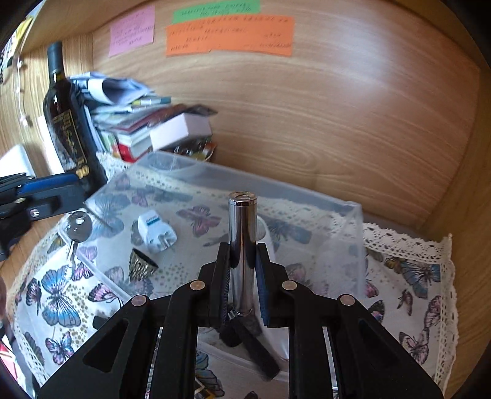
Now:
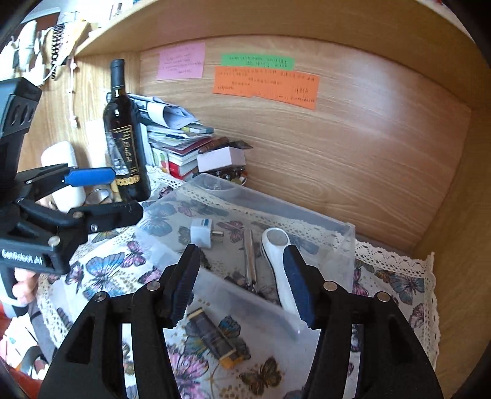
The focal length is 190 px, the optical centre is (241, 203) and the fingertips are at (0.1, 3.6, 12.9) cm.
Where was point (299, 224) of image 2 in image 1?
[282, 204]
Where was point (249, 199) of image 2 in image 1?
[214, 177]
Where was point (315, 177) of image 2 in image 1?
[300, 141]
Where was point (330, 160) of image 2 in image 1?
[317, 118]
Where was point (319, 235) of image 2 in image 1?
[311, 217]
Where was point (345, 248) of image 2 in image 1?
[347, 232]
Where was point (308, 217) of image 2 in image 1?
[293, 194]
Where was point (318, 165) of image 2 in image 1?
[302, 126]
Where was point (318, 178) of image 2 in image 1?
[303, 142]
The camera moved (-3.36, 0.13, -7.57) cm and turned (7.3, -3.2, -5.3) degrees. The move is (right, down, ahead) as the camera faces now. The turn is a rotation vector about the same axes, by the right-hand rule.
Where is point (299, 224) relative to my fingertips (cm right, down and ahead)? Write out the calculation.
In image 1: (282, 204)
Lens distortion: small
Without the rotation = (282, 204) rotated by (-7.3, 3.2, 5.3) degrees = (292, 233)
Disparity in y = 233 − 224 = 9 px, too small to triangulate
Estimated depth ≈ 30.8 cm
Right of the camera ≈ 9.8 cm
Down from the camera ≈ 3.6 cm
Offset = (right, down, depth) − fingertips = (9.8, 3.6, 30.8) − (0.1, 3.6, 12.9) = (9.7, 0.0, 17.9) cm
Between the fingers? no
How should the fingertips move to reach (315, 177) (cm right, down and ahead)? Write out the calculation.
In image 1: (300, 141)
Lens distortion: small
Without the rotation = (300, 141) rotated by (-7.3, 3.2, 5.3) degrees = (314, 172)
Disparity in y = 172 − 177 = -5 px, too small to triangulate
Estimated depth ≈ 34.0 cm
Right of the camera ≈ 14.3 cm
Down from the camera ≈ -4.9 cm
Offset = (right, down, depth) − fingertips = (14.3, -4.9, 34.0) − (0.1, 3.6, 12.9) = (14.2, -8.5, 21.1) cm
Between the fingers? no
